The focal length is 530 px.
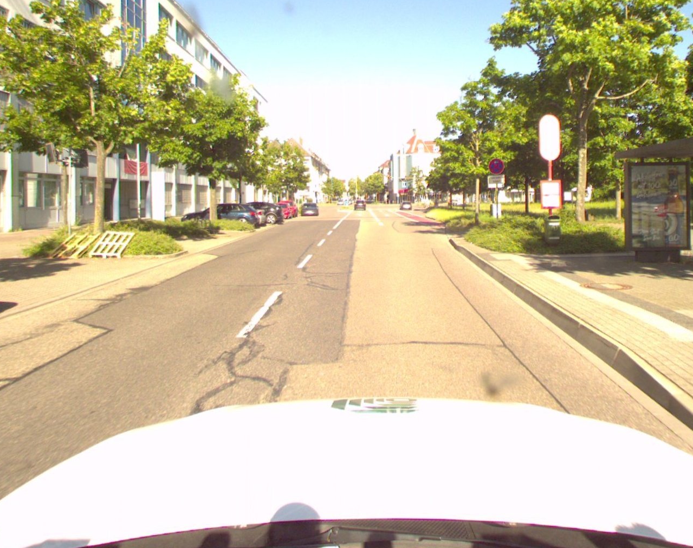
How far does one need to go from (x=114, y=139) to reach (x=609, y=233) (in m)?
14.8

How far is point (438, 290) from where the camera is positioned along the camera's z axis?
886cm

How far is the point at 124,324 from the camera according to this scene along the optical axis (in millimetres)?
6885

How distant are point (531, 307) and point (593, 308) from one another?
4.06 feet

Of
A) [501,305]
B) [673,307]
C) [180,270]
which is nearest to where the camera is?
[673,307]

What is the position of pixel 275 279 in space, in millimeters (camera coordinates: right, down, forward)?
(-1314, 81, 10128)

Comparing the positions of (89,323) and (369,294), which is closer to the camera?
(89,323)

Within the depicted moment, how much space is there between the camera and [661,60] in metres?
13.0

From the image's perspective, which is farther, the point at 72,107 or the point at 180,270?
the point at 72,107

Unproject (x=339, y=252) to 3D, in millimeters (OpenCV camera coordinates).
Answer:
(-157, -642, 15203)

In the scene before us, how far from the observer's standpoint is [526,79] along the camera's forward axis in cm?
1643

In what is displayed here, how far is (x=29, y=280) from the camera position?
10552 mm

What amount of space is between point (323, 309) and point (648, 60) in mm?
10281

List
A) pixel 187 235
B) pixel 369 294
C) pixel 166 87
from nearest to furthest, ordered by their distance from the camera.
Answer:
pixel 369 294
pixel 166 87
pixel 187 235

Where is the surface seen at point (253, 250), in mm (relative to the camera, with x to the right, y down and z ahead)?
(-2784, -745, 16249)

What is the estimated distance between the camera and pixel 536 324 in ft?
21.6

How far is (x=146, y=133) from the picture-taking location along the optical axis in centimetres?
1575

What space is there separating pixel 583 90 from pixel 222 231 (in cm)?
1756

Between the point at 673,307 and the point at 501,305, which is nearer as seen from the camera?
the point at 673,307

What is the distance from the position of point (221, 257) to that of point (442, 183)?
5448 centimetres

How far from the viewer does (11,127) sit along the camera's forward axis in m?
20.3

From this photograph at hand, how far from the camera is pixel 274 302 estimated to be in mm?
7969

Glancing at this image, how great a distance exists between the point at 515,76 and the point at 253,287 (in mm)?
12095
